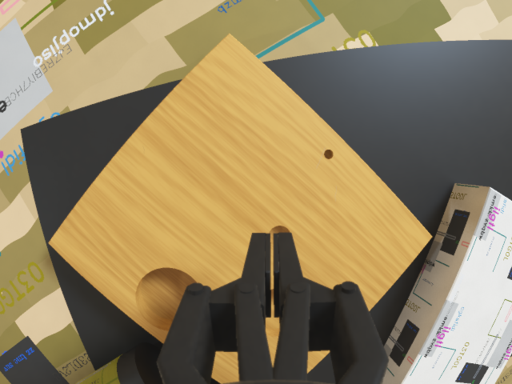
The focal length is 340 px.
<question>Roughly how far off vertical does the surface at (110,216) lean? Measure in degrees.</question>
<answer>90</answer>
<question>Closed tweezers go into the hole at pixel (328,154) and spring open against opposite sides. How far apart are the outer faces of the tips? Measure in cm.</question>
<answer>0.5</answer>
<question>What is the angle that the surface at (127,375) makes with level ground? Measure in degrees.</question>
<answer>47</answer>
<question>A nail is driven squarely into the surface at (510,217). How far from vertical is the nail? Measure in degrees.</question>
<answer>0</answer>
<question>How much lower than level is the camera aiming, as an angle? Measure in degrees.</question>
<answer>83</answer>
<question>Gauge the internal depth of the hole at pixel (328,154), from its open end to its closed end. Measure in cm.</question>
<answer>0.4</answer>
